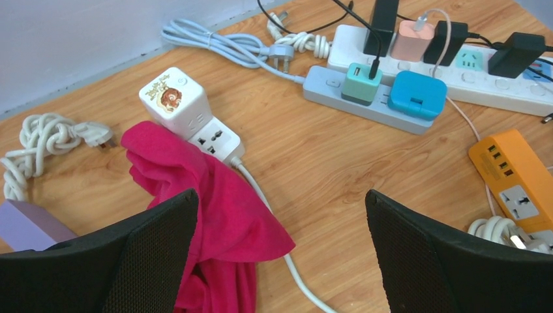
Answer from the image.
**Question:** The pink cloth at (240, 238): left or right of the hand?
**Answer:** left

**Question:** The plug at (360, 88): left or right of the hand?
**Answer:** right

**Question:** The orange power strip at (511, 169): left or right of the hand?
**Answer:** right

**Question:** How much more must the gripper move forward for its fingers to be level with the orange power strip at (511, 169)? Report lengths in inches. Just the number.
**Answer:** 4

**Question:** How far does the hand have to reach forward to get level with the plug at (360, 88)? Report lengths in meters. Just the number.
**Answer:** 0.20

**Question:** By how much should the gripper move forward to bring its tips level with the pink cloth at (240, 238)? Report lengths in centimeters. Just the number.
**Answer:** 4

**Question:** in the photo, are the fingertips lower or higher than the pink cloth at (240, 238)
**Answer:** higher

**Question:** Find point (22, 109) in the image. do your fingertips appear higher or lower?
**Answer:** lower

